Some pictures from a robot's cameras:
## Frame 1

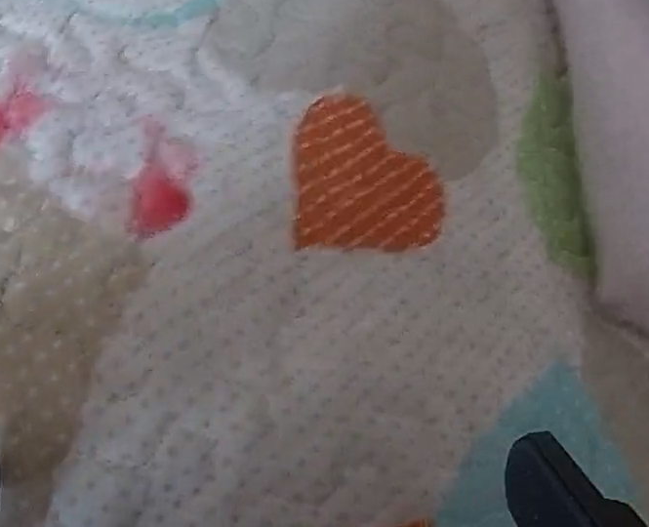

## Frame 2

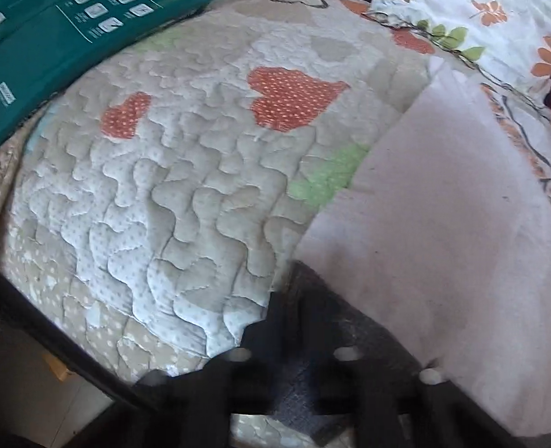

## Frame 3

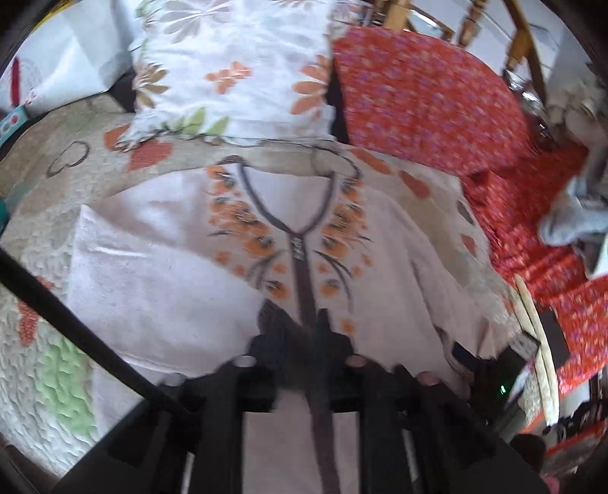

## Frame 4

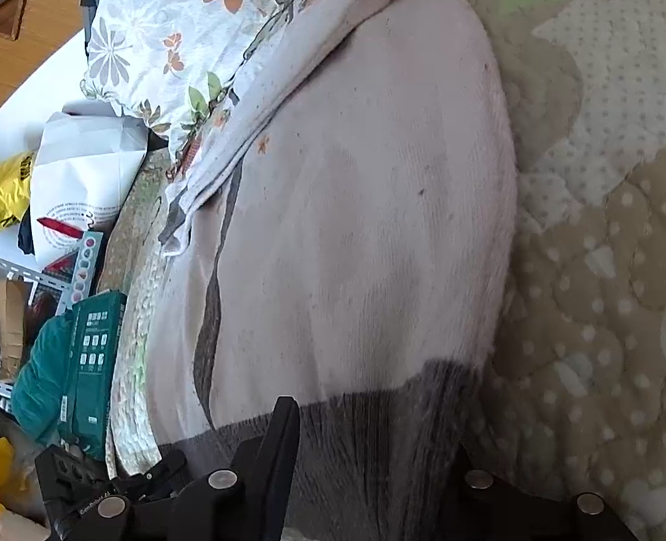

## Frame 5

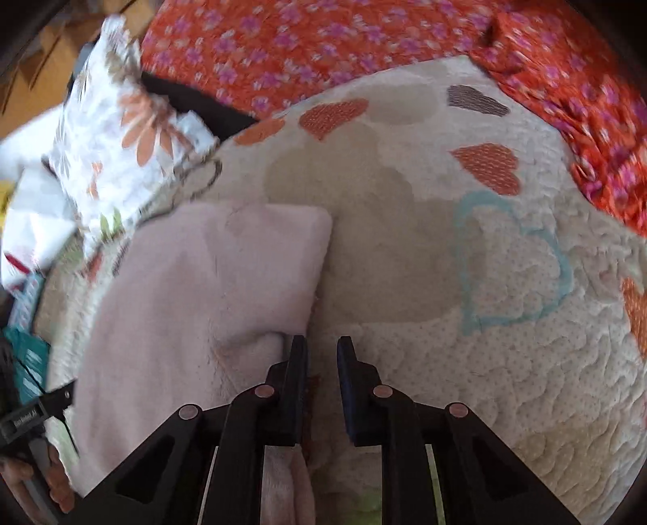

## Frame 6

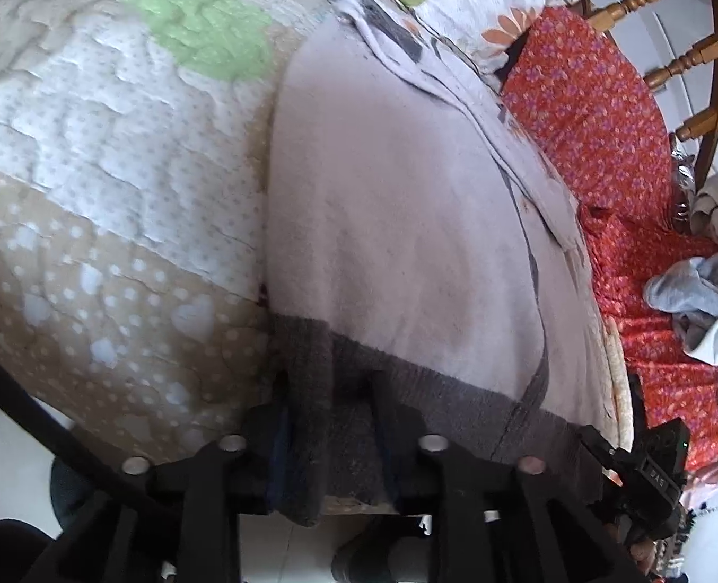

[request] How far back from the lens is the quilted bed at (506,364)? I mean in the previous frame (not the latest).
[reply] Roughly 3.7 inches.
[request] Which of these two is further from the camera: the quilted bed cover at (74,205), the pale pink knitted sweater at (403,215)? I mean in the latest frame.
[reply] The pale pink knitted sweater.
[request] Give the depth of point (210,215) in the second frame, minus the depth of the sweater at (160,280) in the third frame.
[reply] -3.2 inches.
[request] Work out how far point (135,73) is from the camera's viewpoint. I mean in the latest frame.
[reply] Roughly 3.0 inches.
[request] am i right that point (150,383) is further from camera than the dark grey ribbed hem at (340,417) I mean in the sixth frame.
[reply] No.
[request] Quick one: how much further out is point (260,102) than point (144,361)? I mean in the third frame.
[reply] Roughly 7.2 inches.
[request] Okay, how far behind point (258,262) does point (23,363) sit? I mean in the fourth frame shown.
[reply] Roughly 23.7 inches.
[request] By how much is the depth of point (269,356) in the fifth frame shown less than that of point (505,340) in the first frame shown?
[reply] 1.8 inches.
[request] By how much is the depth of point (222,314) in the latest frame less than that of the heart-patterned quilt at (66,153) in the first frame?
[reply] 1.9 inches.
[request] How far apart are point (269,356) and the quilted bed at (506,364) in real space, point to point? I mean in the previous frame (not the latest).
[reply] Roughly 4.9 inches.
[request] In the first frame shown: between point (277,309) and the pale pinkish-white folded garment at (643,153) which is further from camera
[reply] The pale pinkish-white folded garment at (643,153).
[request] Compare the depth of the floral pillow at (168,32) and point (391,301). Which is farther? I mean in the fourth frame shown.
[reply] The floral pillow at (168,32).
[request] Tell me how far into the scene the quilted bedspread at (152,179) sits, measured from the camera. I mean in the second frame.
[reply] Roughly 5.7 inches.
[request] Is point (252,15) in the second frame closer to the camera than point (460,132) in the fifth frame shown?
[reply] No.
